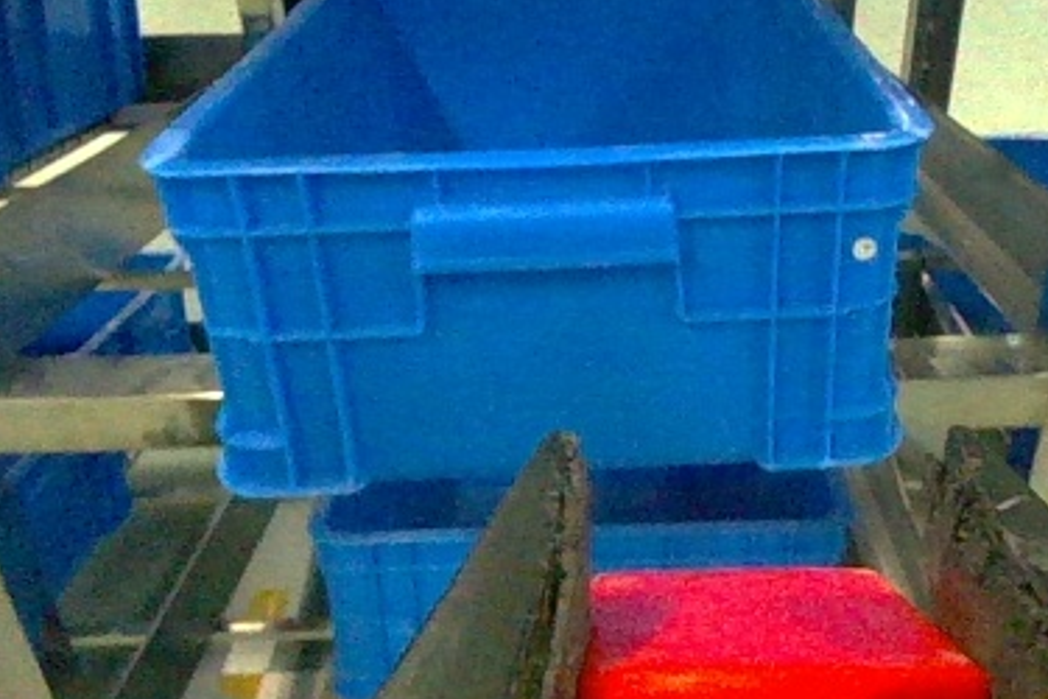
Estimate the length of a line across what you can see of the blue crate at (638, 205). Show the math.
Real span ≈ 30.2 cm
Edge pixels: (175, 230), (912, 191)
Apparent span = √((912 − 175)² + (230 − 191)²) = 738 px
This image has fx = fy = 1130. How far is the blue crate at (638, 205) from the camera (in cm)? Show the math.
Depth = focal length × real span / apparent span = 1130 × 30.2 / 738 = 46.2 cm
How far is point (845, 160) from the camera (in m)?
0.457
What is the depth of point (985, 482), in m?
0.089
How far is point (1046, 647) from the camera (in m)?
0.071
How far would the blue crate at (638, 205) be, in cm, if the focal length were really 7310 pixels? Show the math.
Depth = focal length × real span / apparent span = 7310 × 30.2 / 738 = 299.1 cm
